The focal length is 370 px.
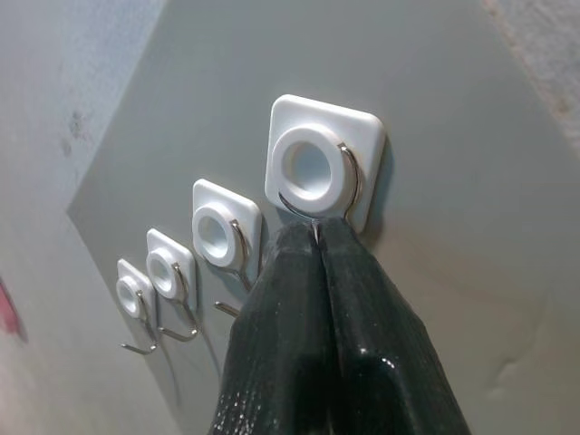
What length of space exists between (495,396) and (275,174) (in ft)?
0.335

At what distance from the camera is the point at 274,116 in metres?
0.134

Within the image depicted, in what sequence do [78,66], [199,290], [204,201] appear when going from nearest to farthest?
[204,201] < [199,290] < [78,66]

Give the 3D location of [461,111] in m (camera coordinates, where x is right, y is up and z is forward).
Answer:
(0.046, 0.027, 0.098)

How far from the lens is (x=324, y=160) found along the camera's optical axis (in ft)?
0.401

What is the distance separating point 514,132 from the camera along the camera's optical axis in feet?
0.305

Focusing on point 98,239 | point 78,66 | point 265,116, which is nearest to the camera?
point 265,116

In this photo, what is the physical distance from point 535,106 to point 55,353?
572 mm

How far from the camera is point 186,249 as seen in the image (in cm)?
20.4

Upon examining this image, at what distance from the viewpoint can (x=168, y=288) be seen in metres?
0.218

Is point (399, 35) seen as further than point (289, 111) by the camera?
No

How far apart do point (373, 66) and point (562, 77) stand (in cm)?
4.7

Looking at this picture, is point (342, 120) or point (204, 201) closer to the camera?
point (342, 120)

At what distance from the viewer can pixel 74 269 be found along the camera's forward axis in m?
0.339

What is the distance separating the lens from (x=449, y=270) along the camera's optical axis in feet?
0.368

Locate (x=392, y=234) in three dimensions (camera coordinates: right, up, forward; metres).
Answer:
(0.034, -0.007, 0.121)

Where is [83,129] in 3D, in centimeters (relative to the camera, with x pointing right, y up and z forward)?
(-14.3, 5.8, 25.3)

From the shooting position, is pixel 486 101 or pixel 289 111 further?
pixel 289 111

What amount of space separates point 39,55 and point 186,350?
239 millimetres

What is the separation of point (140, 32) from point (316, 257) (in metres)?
0.166

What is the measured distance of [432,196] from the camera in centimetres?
10.9

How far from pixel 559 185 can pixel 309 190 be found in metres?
0.072

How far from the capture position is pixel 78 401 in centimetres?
46.1
